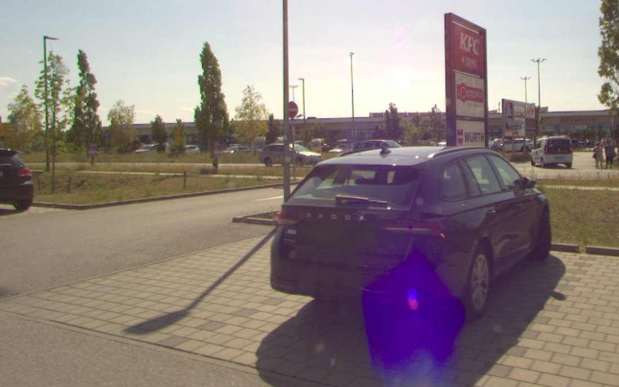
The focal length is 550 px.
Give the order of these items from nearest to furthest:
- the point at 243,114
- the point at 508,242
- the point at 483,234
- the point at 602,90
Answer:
the point at 483,234 < the point at 508,242 < the point at 602,90 < the point at 243,114

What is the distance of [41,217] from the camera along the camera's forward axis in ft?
42.5

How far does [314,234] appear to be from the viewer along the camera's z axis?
4515mm

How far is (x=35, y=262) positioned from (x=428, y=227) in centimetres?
590

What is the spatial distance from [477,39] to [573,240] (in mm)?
7421

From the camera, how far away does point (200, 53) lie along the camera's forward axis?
30.5 m

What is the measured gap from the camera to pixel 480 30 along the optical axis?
46.9 feet

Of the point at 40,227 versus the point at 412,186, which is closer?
the point at 412,186

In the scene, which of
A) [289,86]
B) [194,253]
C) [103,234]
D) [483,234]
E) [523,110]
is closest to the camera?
[483,234]

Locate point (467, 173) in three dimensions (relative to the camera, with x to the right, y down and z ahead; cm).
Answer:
(145, -17, 489)

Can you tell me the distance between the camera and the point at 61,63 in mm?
23916

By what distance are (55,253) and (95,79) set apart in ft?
104

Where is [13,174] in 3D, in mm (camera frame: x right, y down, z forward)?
(-6780, -463, 14240)

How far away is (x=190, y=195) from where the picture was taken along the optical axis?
16527 mm

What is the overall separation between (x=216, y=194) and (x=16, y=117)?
189ft

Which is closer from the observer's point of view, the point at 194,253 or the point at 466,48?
the point at 194,253

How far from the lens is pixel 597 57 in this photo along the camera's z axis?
17.9 metres

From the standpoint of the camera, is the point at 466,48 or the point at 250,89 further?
the point at 250,89

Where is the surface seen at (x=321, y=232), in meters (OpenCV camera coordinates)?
(0.11, 0.30, 4.49)

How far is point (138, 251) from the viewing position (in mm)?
8394

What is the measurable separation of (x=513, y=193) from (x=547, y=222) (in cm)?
136

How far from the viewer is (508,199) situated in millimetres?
5324

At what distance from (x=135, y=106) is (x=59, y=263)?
208ft
